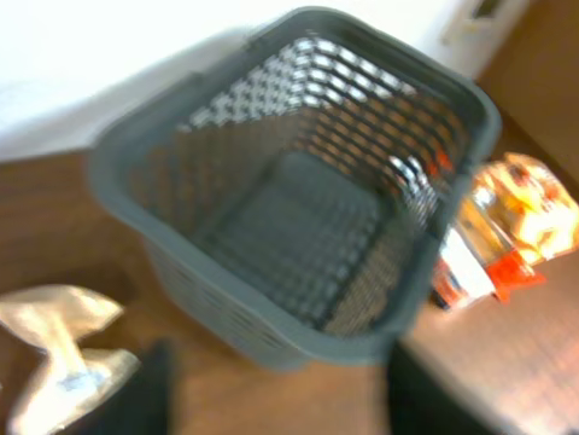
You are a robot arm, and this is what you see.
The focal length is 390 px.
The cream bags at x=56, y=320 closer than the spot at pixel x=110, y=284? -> yes
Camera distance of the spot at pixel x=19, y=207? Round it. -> 59 centimeters
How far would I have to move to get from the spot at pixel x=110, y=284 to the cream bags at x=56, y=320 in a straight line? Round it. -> 11 centimeters
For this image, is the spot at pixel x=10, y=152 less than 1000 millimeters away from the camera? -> yes
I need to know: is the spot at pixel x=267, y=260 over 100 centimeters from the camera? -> no
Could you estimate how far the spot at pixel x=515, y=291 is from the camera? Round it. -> 68 centimeters
